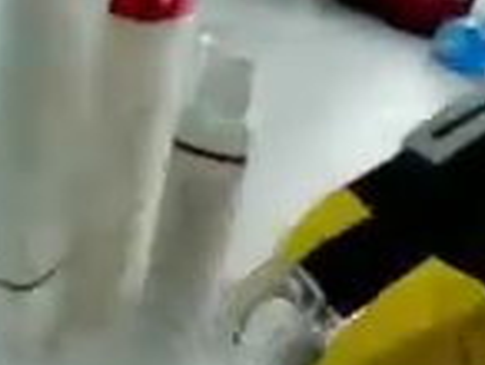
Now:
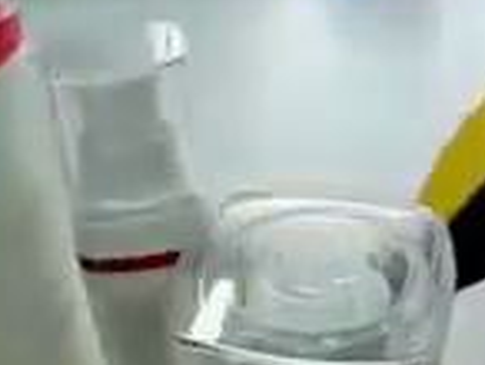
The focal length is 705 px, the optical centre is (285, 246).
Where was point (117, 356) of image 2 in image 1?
[170, 209]
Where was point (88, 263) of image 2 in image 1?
[181, 145]
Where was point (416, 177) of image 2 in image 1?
hidden
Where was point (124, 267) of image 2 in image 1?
[207, 155]
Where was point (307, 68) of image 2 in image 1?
[382, 132]
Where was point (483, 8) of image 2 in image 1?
out of view
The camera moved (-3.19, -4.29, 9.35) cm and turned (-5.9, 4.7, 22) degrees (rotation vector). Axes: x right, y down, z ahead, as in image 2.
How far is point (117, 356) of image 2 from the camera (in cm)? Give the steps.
In image 1: (170, 209)
Lens distortion: small
Corrected for the turn = (170, 209) rotated by (5.9, -4.7, -22) degrees = (90, 194)
Parallax in y = 194 − 356 = -162 px
Pixels from centre = 194 − 246 = -52 px
Depth = (focal length × move down − pixels from centre × move ahead) ÷ parallax = (705 × (-4.29) − (-52) × 9.35) ÷ (-162) = (-3024.45 − (-486.2)) ÷ (-162) = -2538.25 ÷ (-162) = 15.7 cm
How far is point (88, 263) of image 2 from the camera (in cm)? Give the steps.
In image 1: (181, 145)
Lens distortion: too large to triangulate
Depth by eye ≈ 13.6 cm
